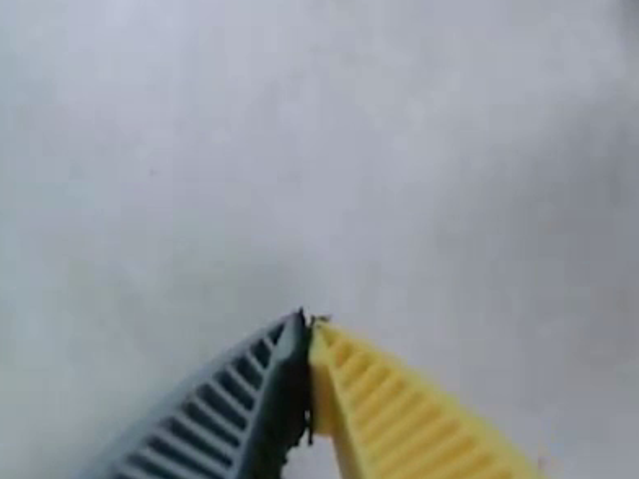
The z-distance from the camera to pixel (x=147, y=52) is 6.3 in.
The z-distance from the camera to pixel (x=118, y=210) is 6.1 in.
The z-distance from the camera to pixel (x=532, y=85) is 5.9 in.
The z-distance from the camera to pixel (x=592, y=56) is 5.9 in.
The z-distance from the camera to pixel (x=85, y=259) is 6.0 in.
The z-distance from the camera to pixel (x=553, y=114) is 5.9 in.
